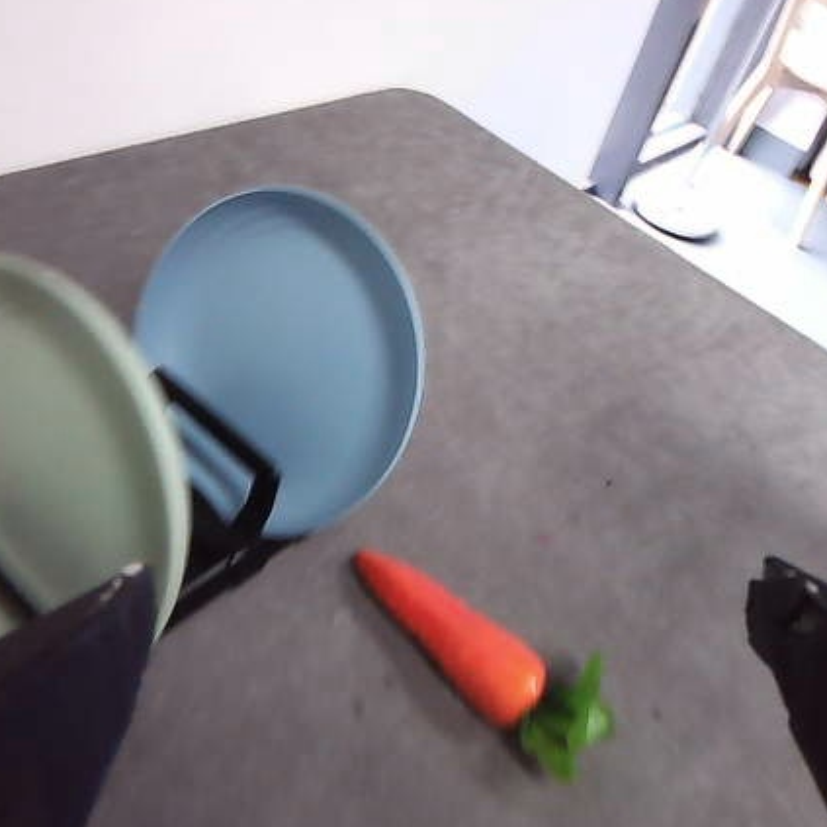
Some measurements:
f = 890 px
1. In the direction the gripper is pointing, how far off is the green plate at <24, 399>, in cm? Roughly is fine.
31 cm
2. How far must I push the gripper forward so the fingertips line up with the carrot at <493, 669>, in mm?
298 mm
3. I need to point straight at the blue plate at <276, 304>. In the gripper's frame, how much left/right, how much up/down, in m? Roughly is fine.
Left by 0.11 m / down by 0.06 m
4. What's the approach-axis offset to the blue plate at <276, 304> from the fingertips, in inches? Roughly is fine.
16 in
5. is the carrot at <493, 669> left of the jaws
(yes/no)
No
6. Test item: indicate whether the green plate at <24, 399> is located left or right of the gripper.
Left
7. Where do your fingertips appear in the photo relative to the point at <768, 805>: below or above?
Above
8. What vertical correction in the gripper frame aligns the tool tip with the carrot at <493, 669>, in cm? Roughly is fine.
Down by 24 cm
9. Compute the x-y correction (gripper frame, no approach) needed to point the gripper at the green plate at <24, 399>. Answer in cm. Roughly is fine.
Left by 22 cm / down by 8 cm
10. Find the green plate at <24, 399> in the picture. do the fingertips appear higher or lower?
Lower
